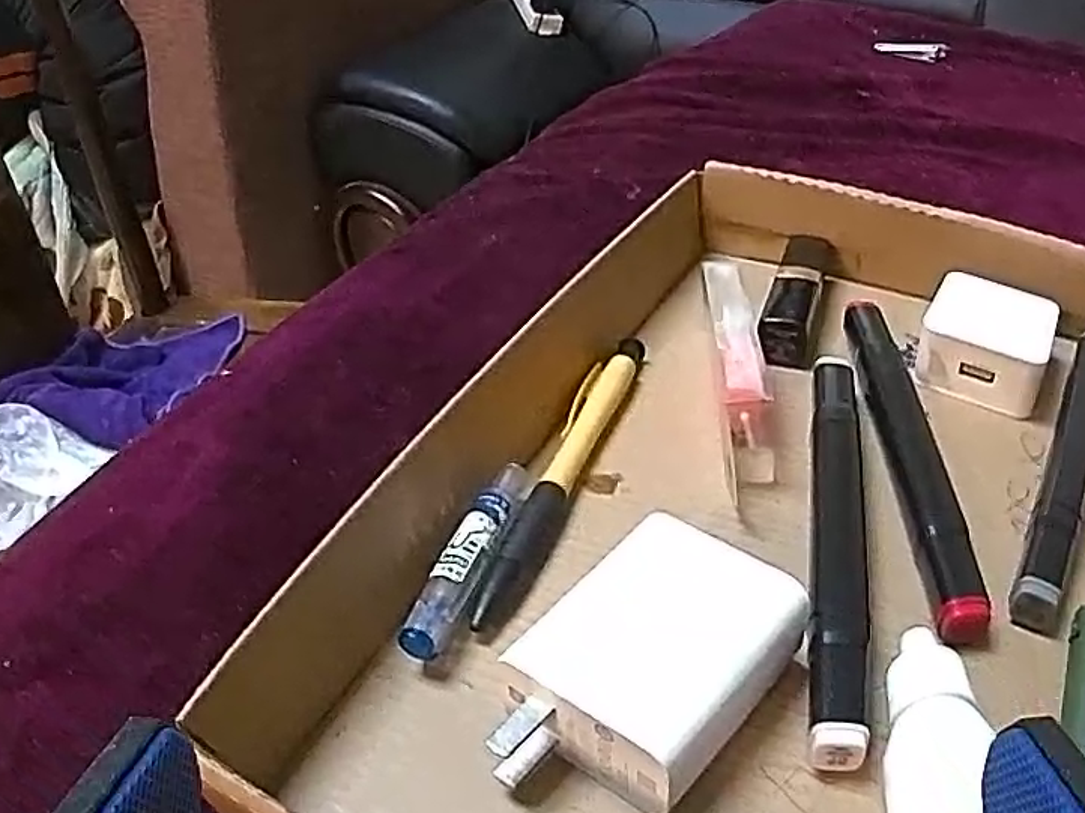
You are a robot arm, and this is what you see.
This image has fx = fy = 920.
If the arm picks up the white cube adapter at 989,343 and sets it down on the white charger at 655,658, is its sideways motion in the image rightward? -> no
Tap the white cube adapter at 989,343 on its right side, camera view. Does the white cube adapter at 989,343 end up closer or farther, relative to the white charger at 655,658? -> closer
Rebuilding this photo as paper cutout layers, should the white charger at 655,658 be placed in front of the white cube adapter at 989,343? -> yes
